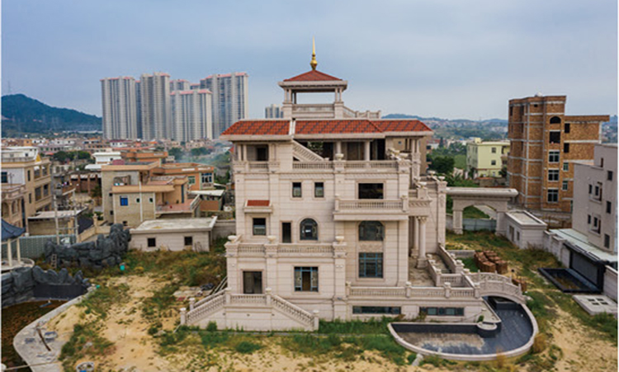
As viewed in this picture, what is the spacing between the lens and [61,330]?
21.6m

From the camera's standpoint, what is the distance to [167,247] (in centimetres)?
3378

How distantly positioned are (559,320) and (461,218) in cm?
1845

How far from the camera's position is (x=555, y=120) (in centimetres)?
4678

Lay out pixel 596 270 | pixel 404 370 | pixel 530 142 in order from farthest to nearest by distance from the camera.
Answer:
pixel 530 142, pixel 596 270, pixel 404 370

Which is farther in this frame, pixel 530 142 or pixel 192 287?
pixel 530 142

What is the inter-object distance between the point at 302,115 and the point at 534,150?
31.6m

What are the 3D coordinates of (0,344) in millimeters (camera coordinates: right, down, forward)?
(-13845, 7098, 20125)

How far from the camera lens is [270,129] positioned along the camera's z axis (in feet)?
79.8

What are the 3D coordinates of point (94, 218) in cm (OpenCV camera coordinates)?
(-1832, 281, 3828)

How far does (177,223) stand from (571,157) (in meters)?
40.0

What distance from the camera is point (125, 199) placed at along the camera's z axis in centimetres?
3850

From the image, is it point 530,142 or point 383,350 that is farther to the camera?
point 530,142

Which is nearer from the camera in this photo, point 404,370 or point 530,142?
point 404,370

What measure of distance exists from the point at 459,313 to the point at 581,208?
15.2 m

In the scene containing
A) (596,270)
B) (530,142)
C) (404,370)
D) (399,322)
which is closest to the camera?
(404,370)

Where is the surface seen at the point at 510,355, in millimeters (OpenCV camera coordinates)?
(8457, 7120, 18906)

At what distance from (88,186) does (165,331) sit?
150 feet

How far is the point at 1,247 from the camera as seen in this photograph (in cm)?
2803

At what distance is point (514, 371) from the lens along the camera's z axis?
17922mm

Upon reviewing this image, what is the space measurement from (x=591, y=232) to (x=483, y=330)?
13585 mm

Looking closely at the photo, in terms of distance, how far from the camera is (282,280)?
22.3 metres

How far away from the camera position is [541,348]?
19.3 m
